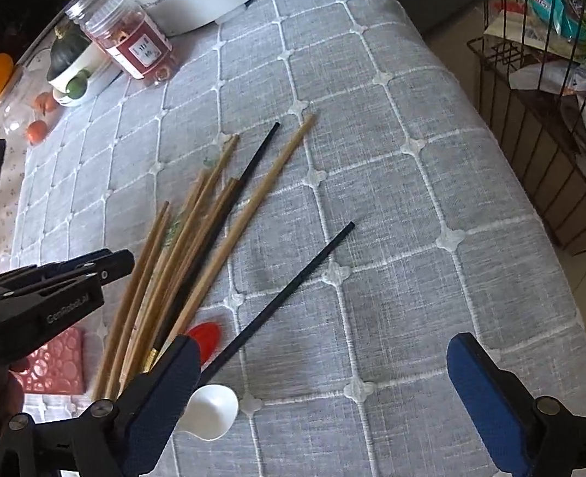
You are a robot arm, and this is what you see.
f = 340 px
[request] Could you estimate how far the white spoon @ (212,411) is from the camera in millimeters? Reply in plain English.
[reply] From the viewpoint of this photo, the white spoon @ (212,411) is 198 mm away.
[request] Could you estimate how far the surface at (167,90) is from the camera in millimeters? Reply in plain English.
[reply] From the viewpoint of this photo, the surface at (167,90) is 335 mm away.
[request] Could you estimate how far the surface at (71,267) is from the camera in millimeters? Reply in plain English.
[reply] From the viewpoint of this photo, the surface at (71,267) is 208 mm away.
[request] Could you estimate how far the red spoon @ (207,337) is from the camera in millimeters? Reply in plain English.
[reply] From the viewpoint of this photo, the red spoon @ (207,337) is 216 mm away.
